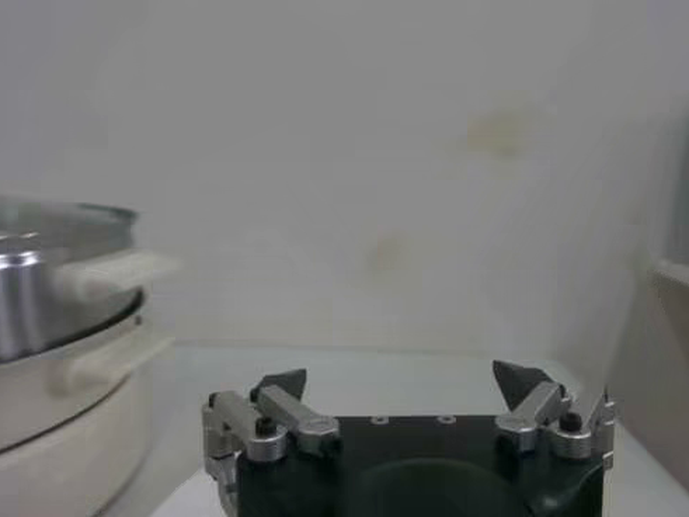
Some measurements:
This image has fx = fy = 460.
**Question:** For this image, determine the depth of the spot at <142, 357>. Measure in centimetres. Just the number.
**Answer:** 35.2

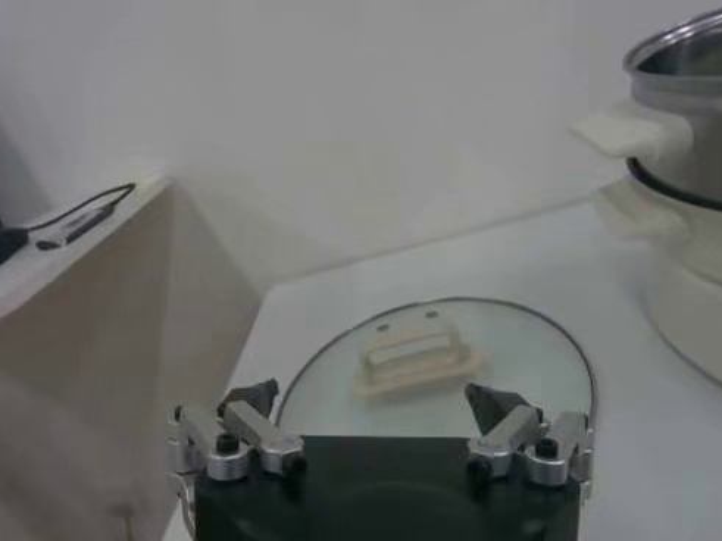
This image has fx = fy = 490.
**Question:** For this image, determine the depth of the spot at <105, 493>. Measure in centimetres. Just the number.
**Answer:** 100.9

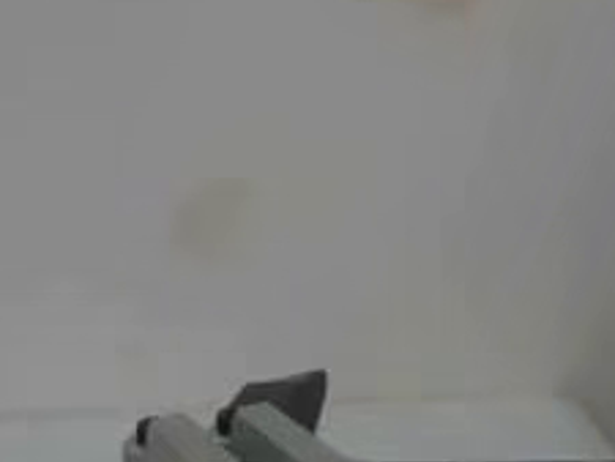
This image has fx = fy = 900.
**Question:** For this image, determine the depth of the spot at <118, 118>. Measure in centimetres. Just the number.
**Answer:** 63.9

